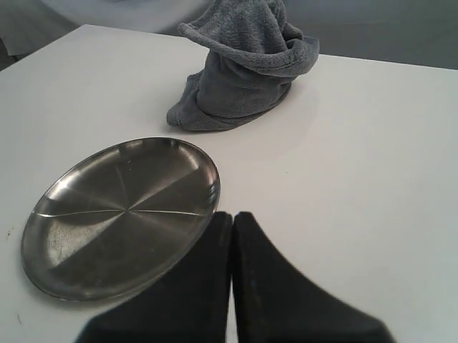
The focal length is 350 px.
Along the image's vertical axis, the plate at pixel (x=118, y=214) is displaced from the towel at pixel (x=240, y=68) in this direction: down.
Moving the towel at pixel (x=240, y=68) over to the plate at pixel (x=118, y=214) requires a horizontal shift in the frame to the left.
